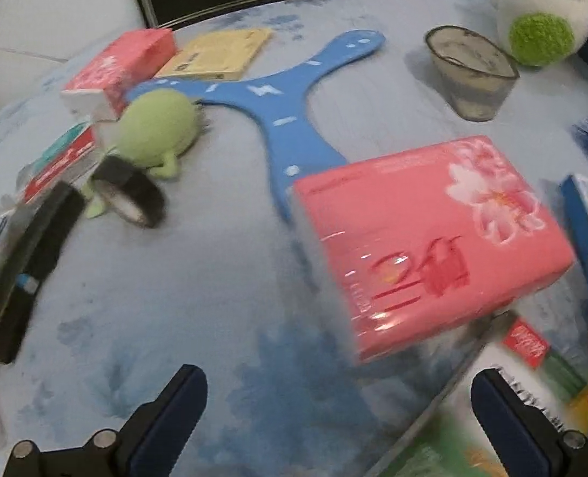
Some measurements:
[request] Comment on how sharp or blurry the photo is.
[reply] The photo is rather soft and blurry, with little fine detail.
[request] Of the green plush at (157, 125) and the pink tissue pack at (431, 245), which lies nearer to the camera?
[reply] The pink tissue pack, I think.
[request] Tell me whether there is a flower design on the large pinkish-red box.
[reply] Yes, there is.
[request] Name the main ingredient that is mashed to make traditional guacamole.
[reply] Avocado
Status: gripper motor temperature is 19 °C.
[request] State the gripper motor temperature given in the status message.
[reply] The gripper motor temperature is 19 °C.
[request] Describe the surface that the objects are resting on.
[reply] The objects are resting on a flat, grayish-blue surface with a mottled look.
